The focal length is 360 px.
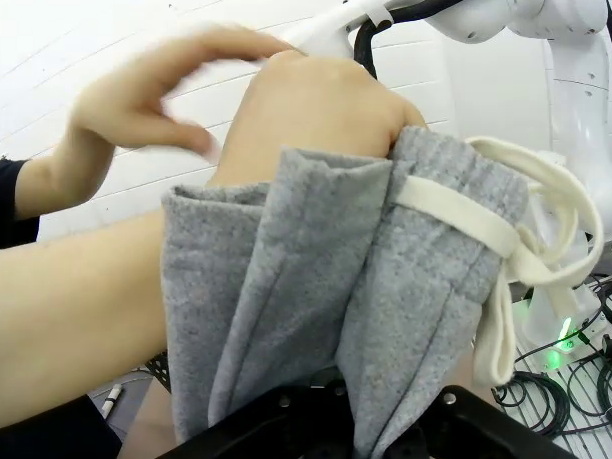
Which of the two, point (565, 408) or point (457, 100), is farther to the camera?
point (457, 100)

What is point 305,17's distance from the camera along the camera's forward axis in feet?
4.632

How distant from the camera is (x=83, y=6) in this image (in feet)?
4.343

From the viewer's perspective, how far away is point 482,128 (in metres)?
1.517

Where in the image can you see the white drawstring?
(505, 248)

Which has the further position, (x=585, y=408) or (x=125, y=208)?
(x=125, y=208)

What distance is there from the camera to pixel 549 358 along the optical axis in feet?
1.889

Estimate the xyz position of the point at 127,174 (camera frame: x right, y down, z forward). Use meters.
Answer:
(-0.901, -0.279, 1.661)

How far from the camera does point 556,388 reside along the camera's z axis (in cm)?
50.6

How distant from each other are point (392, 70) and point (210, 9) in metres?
0.870

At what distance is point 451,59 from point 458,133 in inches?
13.69

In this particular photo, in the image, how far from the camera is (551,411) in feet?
1.576

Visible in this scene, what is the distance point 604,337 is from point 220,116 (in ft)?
5.284

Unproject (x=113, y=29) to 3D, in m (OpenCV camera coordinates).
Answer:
(-0.934, -0.975, 1.393)

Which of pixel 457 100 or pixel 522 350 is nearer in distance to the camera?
pixel 522 350

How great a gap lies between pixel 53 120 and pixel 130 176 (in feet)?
1.941

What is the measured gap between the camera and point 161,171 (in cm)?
164.5

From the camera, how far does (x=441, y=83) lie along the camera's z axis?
1480mm
